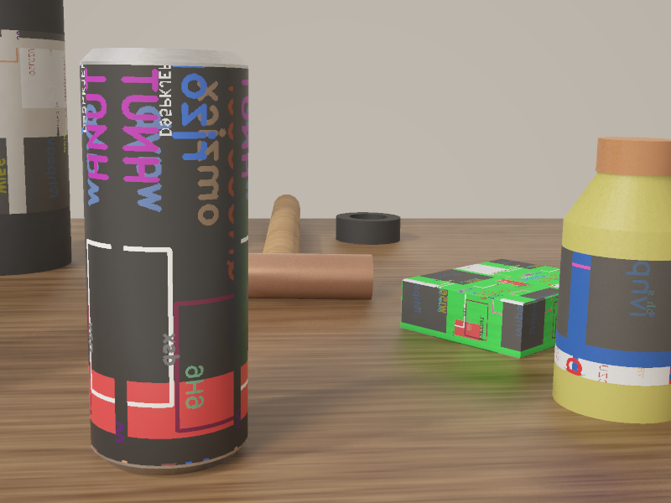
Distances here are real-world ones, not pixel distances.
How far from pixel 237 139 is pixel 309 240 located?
46.3cm

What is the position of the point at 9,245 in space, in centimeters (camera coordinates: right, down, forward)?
(-21.0, -0.4, 58.6)

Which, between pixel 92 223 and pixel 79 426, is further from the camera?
pixel 79 426

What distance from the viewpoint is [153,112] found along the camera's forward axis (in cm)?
26.7

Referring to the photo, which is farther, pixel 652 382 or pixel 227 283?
pixel 652 382

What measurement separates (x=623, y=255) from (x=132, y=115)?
0.185m

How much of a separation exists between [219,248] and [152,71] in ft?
0.188

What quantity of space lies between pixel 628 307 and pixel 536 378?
0.072 m

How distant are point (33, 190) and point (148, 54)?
1.155 feet

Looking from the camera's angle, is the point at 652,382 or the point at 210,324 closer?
the point at 210,324

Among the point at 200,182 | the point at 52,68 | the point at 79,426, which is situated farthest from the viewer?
the point at 52,68

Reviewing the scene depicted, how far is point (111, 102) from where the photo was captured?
27.0 centimetres

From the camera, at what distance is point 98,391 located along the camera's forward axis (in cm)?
29.2

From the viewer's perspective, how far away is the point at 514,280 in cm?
47.2

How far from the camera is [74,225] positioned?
0.802 meters

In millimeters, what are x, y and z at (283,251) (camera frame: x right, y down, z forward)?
(-32, 0, 552)

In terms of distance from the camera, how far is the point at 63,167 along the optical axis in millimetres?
612

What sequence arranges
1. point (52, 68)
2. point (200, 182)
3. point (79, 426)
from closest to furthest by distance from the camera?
point (200, 182) → point (79, 426) → point (52, 68)

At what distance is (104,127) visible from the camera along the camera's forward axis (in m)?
0.272

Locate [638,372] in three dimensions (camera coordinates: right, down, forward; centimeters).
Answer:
(11.4, 4.6, 34.2)

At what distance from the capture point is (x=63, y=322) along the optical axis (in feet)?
1.562

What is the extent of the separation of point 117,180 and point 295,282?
0.259m

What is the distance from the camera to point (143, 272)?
0.906 ft
